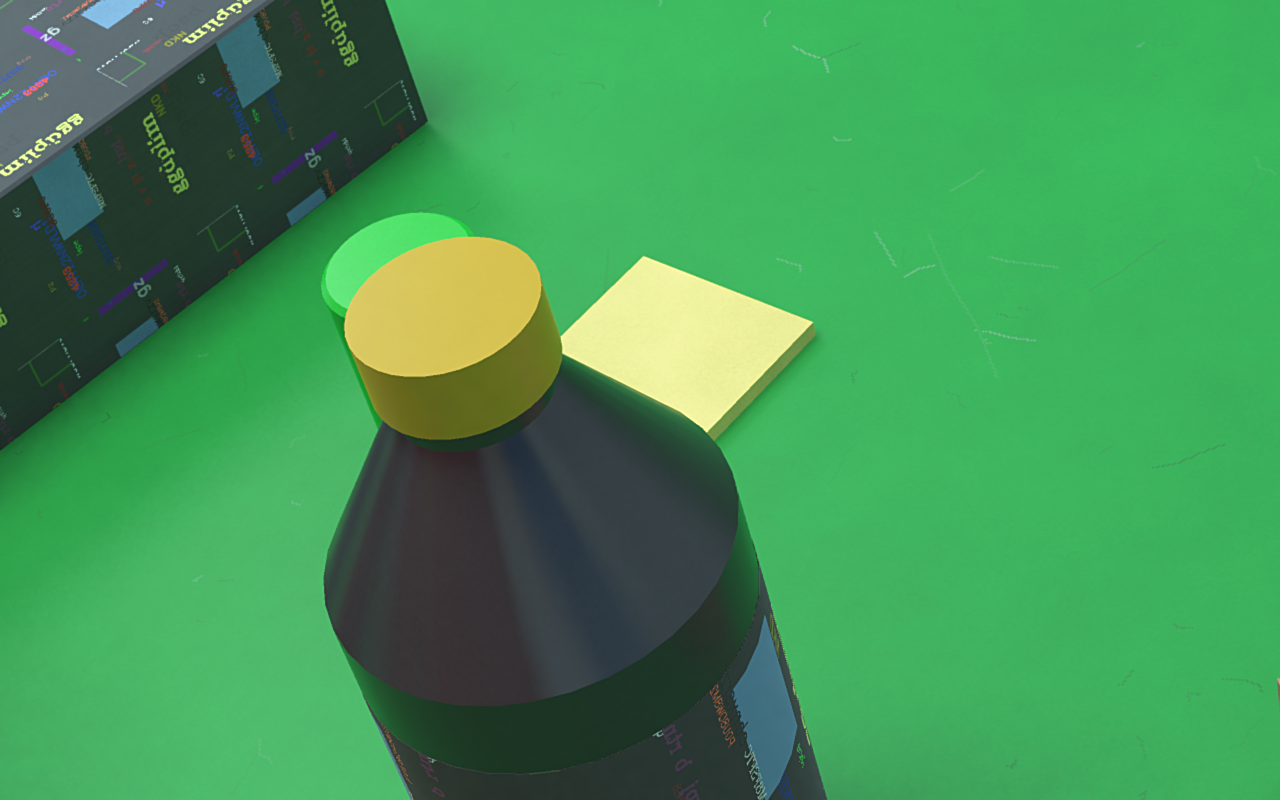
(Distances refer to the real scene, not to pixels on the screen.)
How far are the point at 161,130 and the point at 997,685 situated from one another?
25.3cm

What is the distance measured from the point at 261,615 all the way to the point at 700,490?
0.673 ft

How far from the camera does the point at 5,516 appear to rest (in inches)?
25.27

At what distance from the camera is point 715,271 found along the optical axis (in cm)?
64.8

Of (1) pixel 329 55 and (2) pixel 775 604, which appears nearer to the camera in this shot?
(2) pixel 775 604

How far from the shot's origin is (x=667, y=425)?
425mm

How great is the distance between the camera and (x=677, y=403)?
2.007 ft

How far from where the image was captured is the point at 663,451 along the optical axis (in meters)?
0.42

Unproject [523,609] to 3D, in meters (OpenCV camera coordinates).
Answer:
(-0.017, 0.031, 0.403)

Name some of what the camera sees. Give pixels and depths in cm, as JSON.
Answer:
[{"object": "bottle", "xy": [547, 563], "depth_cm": 40.2}]

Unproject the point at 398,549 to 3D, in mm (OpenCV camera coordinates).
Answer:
(-37, 23, 408)

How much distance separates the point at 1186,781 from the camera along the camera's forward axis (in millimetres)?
512

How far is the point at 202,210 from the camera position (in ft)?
2.21

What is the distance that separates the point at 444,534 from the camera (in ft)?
1.32

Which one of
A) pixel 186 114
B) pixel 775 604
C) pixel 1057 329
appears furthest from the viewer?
pixel 186 114

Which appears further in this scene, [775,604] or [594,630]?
[775,604]

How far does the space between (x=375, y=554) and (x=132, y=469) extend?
0.24m

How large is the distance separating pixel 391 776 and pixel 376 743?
0.01m
